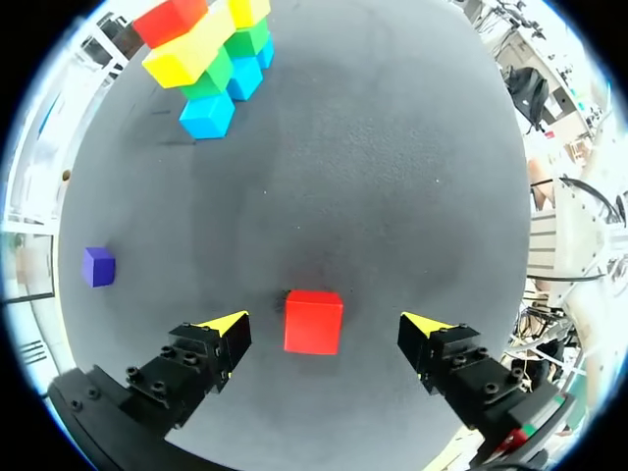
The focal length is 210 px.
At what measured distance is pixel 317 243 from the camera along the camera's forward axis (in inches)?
5.26

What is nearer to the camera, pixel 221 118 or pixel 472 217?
pixel 221 118

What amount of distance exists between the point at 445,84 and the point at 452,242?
17.3 centimetres

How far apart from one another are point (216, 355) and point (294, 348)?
49 millimetres

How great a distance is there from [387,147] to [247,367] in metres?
0.197

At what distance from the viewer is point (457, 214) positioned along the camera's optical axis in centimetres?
13.9

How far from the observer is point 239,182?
0.133 metres

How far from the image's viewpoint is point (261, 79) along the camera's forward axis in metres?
0.136

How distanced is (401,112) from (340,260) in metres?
0.133

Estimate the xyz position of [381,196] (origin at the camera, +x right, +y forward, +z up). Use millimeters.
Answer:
(40, 137, 30)

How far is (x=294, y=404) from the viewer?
12.8 centimetres

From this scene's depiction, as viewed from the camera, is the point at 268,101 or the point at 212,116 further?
the point at 268,101

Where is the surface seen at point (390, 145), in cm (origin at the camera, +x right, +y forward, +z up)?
(5.0, 13.9, 7.1)

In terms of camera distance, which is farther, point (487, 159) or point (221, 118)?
point (487, 159)

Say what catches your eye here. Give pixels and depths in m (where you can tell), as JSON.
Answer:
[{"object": "loose red cube", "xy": [314, 322], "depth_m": 0.102}, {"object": "purple cube", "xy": [98, 266]}]

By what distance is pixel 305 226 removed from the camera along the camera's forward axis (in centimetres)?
13.4

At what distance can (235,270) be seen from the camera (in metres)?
0.131

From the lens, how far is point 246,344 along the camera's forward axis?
0.097m
